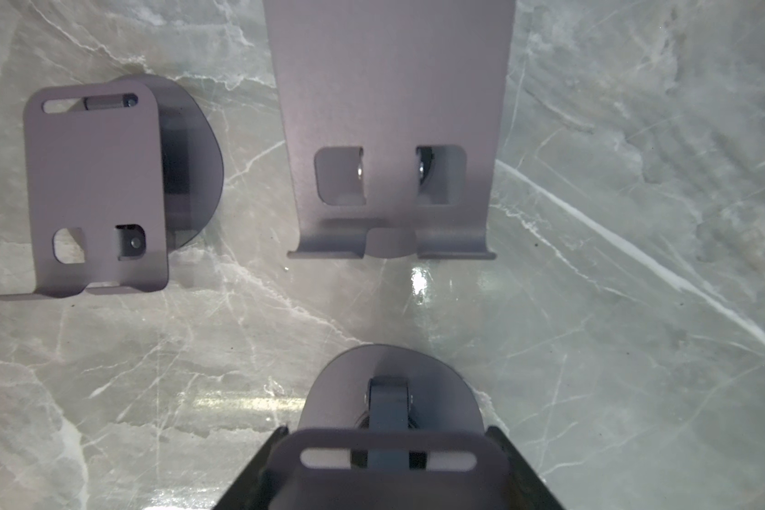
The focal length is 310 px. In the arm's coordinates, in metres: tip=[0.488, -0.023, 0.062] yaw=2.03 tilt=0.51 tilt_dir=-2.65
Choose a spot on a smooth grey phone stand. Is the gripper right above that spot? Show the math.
Smooth grey phone stand: at (390, 73)
Where the gripper would land: (392, 404)
Offset right in the image ~ 0.000 m
Offset up in the image ~ 0.096 m
Image right, in the arm's axes = (cos(yaw), sin(yaw)) = (cos(2.03), sin(2.03)) = (-0.443, 0.896)
Image up, in the arm's axes = (-sin(yaw), cos(yaw)) = (-0.896, -0.443)
Move = offset right * image right + offset up * image up = 0.000 * (-0.443, 0.896) + 0.096 * (-0.896, -0.443) = (-0.086, -0.043) m
New position = tip + move = (0.488, -0.023) + (-0.086, -0.043) = (0.402, -0.066) m
Distance to move = sqrt((-0.086)**2 + (-0.043)**2) = 0.096 m
Lined up (within 0.02 m)? 0.096 >= 0.02, so no
